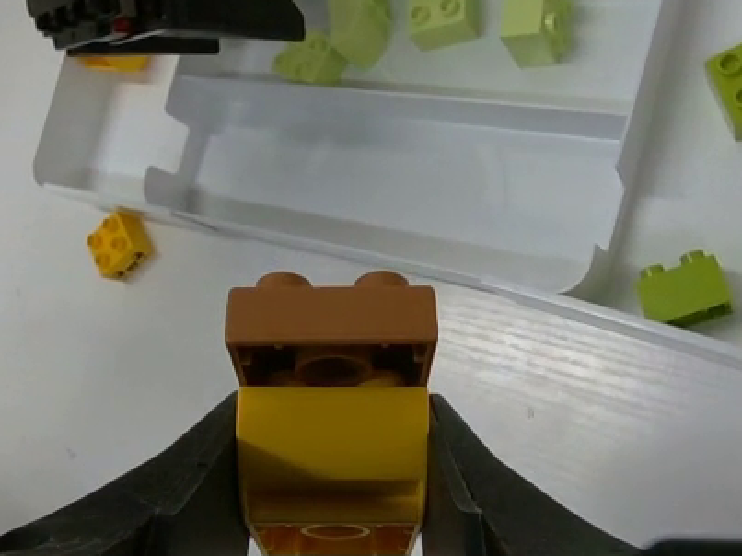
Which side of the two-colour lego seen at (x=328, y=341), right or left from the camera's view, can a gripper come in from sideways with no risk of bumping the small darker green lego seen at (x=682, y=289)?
Left.
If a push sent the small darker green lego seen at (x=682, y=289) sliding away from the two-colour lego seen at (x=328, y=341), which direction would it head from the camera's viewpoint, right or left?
Right.
